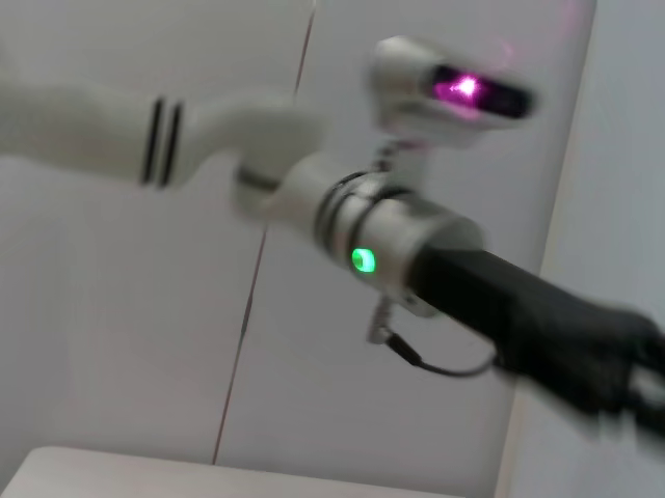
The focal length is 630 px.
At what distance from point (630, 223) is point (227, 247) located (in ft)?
1.45

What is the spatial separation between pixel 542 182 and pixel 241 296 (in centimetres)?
39.5

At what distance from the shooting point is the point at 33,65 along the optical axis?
646 millimetres

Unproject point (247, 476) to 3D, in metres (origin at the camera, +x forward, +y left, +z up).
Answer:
(0.702, 0.102, -0.251)

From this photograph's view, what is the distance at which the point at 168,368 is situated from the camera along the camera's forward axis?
69.4cm

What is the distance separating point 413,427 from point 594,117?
0.43 meters

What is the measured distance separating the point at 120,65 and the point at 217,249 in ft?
0.72

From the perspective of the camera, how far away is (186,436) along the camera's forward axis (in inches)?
27.63

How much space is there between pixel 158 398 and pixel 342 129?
36.6 centimetres

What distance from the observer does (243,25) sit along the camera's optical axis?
69.8 cm

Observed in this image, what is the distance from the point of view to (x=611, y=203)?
2.335 ft

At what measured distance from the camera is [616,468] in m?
0.66

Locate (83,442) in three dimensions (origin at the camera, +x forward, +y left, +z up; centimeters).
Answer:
(67.4, 27.1, -20.4)

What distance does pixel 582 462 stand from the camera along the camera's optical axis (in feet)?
2.27

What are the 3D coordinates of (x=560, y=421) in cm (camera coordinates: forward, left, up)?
(72.8, -25.4, -19.7)

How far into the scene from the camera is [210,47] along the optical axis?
69.0 cm

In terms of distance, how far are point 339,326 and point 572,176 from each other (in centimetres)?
33.4

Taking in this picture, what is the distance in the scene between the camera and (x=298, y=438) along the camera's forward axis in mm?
736
